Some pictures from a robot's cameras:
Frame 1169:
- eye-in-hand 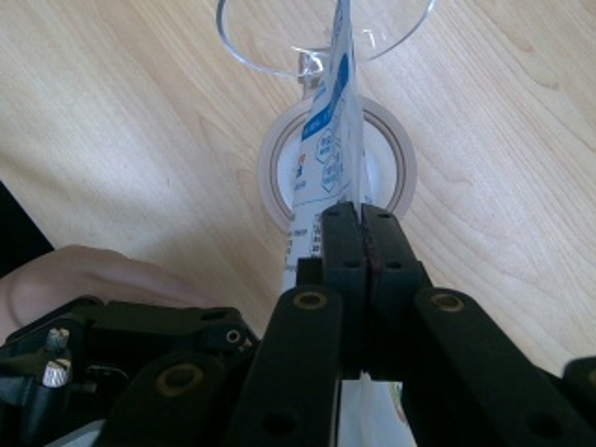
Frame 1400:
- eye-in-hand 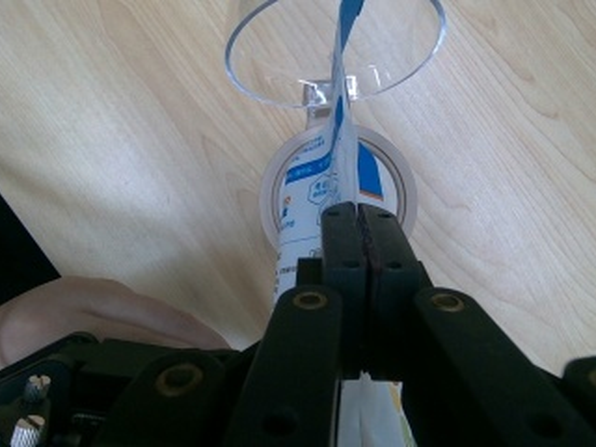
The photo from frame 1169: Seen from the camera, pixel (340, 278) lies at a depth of eight centimetres.
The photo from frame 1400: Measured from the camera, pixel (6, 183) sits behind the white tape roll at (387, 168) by ten centimetres.
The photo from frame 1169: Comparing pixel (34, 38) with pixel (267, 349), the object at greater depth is pixel (34, 38).
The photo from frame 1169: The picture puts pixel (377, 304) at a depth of eight centimetres.
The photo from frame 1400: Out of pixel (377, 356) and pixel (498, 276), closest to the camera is pixel (377, 356).
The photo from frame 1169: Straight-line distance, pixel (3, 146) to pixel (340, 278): thirty-one centimetres.
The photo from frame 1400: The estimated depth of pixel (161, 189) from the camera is twenty-nine centimetres.
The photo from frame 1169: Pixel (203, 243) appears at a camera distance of twenty-nine centimetres.
